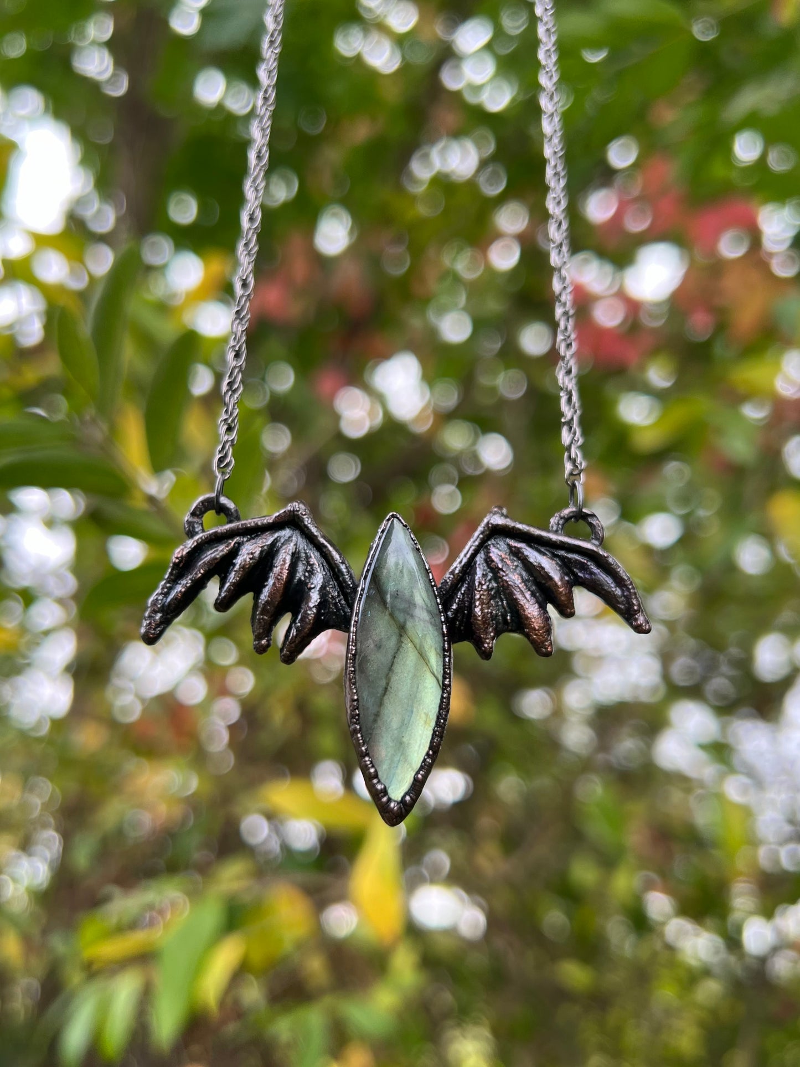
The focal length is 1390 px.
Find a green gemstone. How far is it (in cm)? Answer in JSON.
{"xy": [398, 658], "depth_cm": 16.7}
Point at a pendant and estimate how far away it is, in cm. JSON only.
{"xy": [393, 614], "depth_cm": 16.8}
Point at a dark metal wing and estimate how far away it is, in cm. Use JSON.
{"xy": [263, 574], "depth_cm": 16.8}
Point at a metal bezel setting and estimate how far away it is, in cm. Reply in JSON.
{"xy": [353, 710], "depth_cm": 16.1}
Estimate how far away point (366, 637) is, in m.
0.165
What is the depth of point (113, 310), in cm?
22.3
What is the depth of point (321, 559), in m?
0.170
